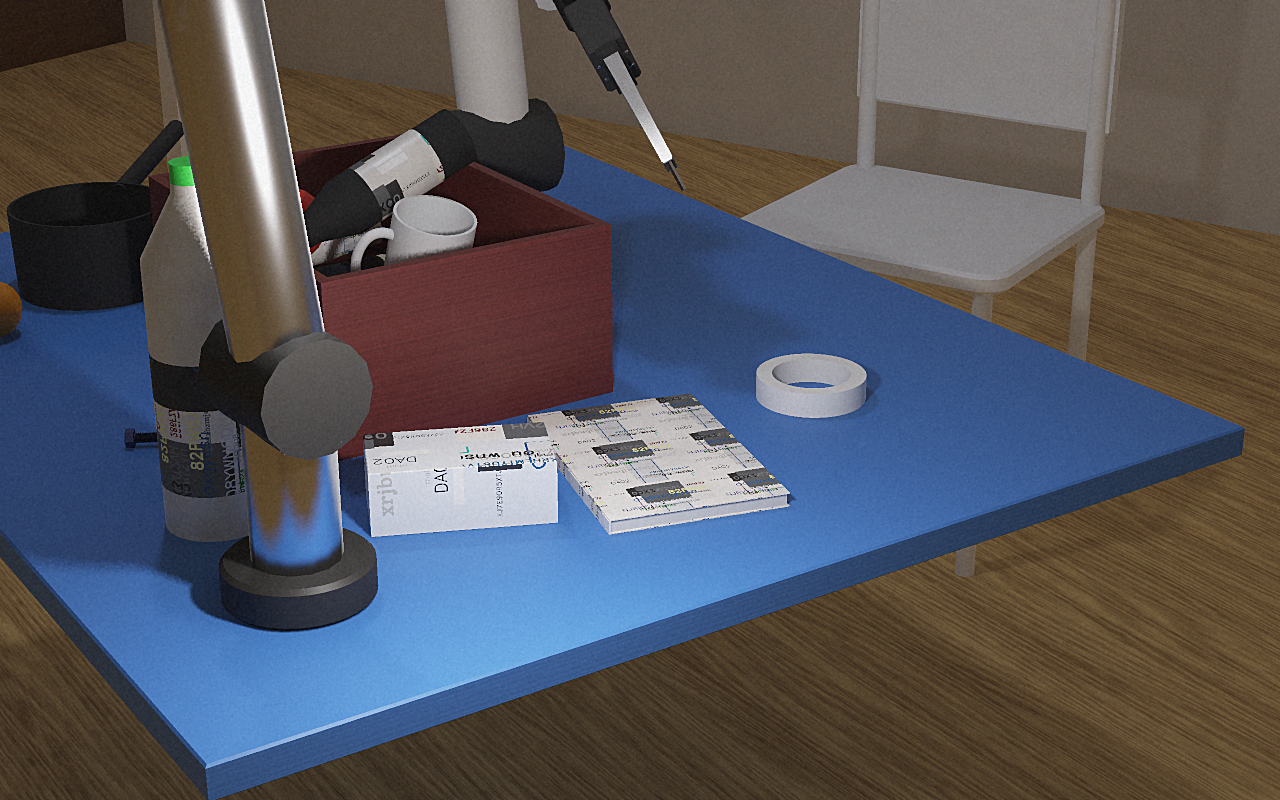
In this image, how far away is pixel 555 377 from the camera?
1936 millimetres

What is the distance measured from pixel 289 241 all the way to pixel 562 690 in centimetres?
130.8

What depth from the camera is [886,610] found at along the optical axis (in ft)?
9.364

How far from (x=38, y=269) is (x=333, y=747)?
0.958m

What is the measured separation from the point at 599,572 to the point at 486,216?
22.95 inches

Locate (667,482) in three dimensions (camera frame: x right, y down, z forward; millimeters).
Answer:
(24, 71, 1756)

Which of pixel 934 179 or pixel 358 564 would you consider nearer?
pixel 358 564

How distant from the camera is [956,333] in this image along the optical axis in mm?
2130

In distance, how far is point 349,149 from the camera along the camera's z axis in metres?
2.175

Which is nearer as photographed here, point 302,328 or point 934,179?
point 302,328

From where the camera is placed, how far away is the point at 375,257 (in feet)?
7.037

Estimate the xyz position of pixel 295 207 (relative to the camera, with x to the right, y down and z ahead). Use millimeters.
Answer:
(-245, -137, 1452)

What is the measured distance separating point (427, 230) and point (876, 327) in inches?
19.14

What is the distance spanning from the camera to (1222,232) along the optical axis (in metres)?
4.452

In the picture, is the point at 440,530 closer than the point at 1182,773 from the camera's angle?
Yes

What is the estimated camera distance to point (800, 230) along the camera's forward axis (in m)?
2.958

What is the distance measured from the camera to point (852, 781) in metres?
2.455

